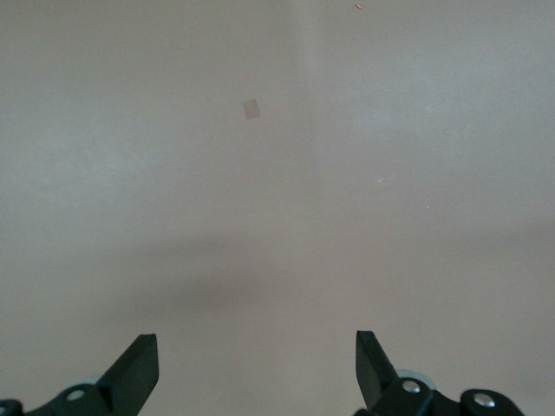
Is the surface at (421, 85) farther from the camera than the surface at (136, 331), or is it the other way around?
A) the surface at (421, 85) B) the surface at (136, 331)
Answer: B
Distance, the surface at (421, 85) to the surface at (136, 331)?
A) 17.3 cm B) 33.8 cm C) 129.5 cm D) 66.2 cm
Answer: D
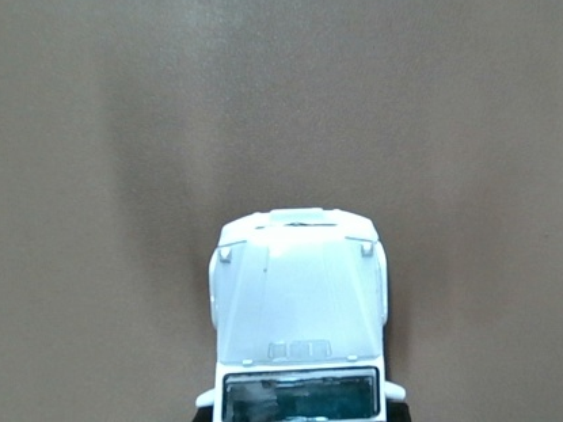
Distance, the surface at (198, 44) to the surface at (238, 149)?
A) 6.9 cm B) 3.5 cm
Answer: B
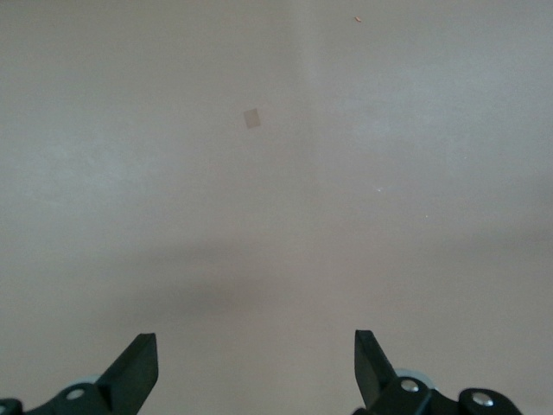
Distance, the surface at (102, 260) to the surface at (338, 329)?
A) 25.8 cm B) 44.8 cm
Answer: B
